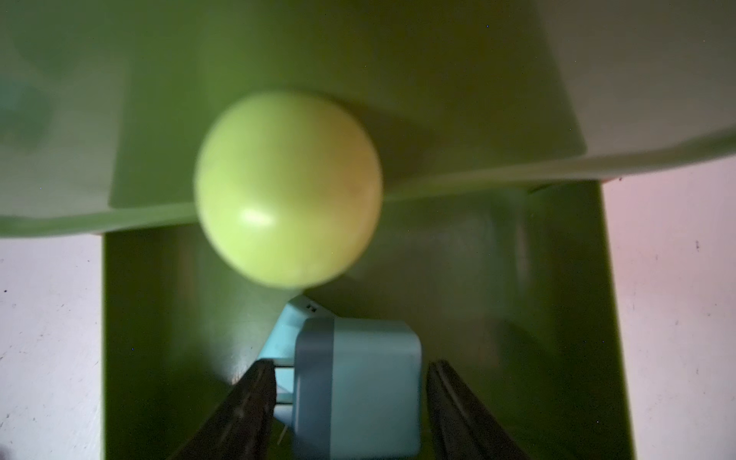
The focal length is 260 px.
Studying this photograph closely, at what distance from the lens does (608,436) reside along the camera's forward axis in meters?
0.101

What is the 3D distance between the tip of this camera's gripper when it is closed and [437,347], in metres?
0.067

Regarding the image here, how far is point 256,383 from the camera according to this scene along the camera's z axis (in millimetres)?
77

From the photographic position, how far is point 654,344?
7.81 inches

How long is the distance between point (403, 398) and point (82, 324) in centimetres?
30.3

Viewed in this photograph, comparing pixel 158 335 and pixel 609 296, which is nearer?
pixel 609 296

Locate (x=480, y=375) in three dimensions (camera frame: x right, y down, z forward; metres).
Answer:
(0.068, 0.074, 0.140)

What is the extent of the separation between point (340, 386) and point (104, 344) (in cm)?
10.0

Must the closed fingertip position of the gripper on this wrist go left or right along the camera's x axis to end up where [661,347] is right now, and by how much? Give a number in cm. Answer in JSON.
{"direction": "right", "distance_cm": 23.4}

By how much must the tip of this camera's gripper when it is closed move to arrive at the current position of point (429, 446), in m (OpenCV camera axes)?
(0.031, 0.037, 0.017)

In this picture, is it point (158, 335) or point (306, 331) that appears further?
point (158, 335)

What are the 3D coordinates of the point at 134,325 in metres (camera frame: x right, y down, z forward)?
(-0.102, 0.041, 0.118)

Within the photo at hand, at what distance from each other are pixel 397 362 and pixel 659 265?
26.5 centimetres

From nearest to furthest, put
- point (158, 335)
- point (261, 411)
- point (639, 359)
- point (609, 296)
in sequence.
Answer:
point (261, 411) < point (609, 296) < point (158, 335) < point (639, 359)

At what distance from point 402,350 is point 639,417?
245mm

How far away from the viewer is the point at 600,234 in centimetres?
10.3

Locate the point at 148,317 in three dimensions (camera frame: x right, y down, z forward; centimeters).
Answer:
(-10.2, 4.0, 12.6)

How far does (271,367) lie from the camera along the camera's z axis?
0.286ft

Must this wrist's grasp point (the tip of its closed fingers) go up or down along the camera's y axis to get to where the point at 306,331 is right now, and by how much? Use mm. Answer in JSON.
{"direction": "up", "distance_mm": 20}

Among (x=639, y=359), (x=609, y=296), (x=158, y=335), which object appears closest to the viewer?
(x=609, y=296)

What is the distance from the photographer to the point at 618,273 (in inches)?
8.20

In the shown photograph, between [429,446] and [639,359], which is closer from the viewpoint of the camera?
[429,446]

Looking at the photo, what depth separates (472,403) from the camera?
0.230 feet

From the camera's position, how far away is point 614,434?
9.9 cm

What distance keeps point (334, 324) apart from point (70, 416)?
0.296m

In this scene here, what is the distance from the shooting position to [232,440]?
0.199ft

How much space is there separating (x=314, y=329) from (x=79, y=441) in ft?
0.943
